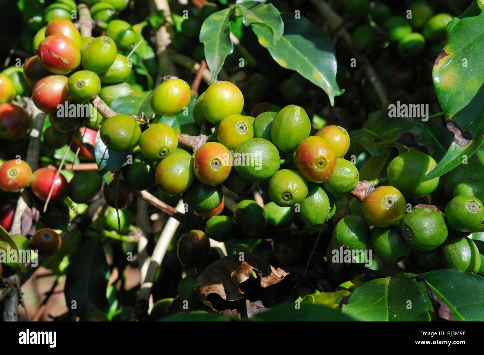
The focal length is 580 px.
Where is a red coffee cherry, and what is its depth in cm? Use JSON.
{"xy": [59, 54], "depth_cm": 21.3}
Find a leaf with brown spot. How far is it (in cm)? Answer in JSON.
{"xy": [233, 278], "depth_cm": 18.8}
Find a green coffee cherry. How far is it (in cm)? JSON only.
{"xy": [424, 229], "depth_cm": 16.9}
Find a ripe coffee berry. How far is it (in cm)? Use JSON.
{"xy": [315, 159], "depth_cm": 16.4}
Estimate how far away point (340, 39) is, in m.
0.30
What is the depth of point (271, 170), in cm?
16.9
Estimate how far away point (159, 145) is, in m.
0.17
